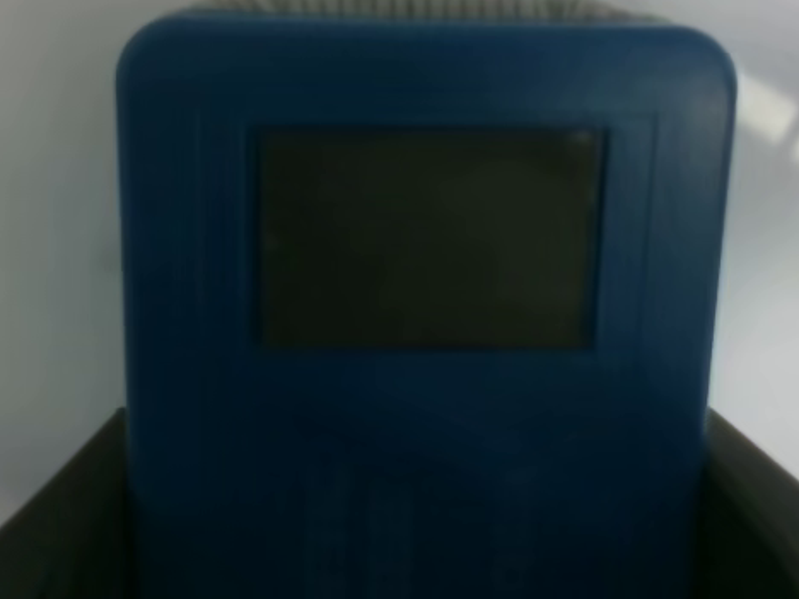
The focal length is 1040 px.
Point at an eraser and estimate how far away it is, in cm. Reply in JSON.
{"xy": [419, 313], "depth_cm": 10.2}
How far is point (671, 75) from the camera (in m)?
0.100
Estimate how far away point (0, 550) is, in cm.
9.2
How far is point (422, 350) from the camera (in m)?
0.103
